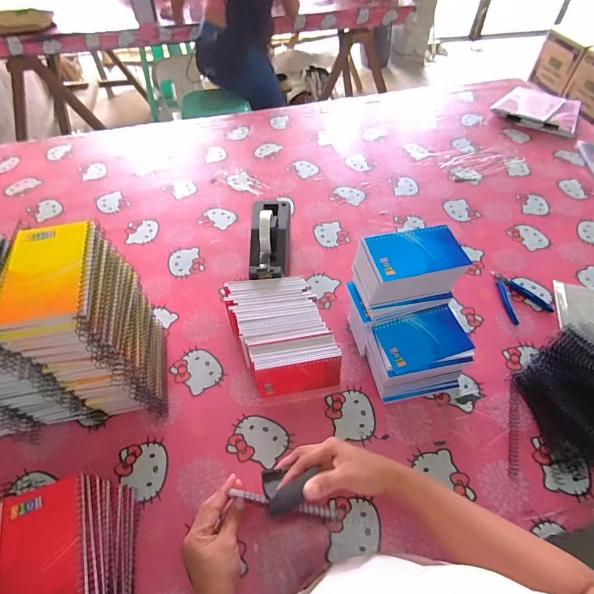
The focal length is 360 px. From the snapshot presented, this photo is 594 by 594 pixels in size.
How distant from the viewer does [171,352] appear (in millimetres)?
635

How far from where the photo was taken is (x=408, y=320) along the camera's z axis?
22.17 inches

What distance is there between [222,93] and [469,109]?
3.674ft

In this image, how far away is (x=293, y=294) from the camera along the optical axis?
60.9 centimetres

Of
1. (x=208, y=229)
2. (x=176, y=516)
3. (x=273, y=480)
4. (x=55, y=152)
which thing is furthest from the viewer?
(x=55, y=152)

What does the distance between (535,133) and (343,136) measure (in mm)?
561

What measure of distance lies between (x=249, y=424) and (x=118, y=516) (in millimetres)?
199

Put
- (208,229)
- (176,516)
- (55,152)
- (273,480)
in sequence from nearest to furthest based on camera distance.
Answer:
(273,480)
(176,516)
(208,229)
(55,152)

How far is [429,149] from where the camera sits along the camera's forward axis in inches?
39.88

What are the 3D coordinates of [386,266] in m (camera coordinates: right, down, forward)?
(0.122, -0.041, 0.495)

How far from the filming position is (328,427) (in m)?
0.559

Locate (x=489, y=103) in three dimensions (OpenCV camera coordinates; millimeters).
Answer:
(617, -619, 1164)

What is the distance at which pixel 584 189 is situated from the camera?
899 mm

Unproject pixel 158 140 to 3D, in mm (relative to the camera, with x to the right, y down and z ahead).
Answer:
(-412, -464, 1076)

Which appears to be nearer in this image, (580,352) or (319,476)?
(319,476)

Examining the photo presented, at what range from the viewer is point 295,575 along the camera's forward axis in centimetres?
45.3

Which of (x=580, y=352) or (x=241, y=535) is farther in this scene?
(x=580, y=352)

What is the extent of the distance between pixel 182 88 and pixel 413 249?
94.90 inches

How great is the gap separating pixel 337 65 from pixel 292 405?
208.8 cm

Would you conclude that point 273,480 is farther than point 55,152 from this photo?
No

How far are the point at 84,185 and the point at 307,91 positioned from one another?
5.892ft

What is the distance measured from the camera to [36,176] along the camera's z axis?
959 millimetres

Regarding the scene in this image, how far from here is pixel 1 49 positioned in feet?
5.166
